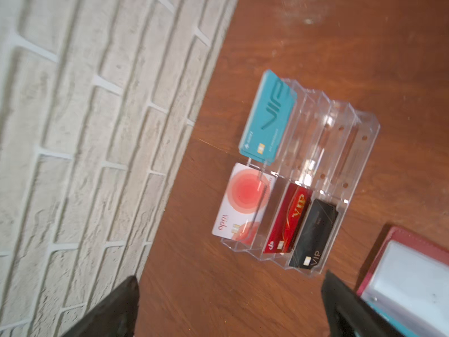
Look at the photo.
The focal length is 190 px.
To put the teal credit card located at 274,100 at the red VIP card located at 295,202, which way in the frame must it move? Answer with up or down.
down
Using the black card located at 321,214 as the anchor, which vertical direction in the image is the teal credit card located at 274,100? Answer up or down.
up
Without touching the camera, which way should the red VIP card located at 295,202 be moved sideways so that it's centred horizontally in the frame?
left
